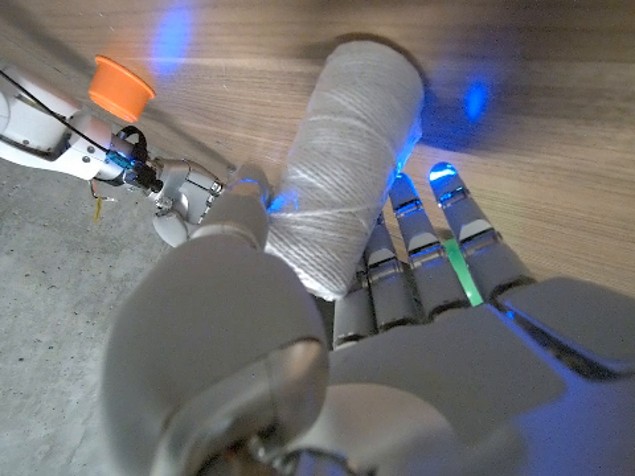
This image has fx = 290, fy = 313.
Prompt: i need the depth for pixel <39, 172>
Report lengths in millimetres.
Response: 661

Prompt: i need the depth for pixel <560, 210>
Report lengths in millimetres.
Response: 185

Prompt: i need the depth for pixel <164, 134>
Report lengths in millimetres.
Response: 579

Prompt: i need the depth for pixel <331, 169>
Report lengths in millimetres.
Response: 107

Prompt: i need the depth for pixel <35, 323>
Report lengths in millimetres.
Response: 728

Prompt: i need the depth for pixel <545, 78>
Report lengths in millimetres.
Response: 108

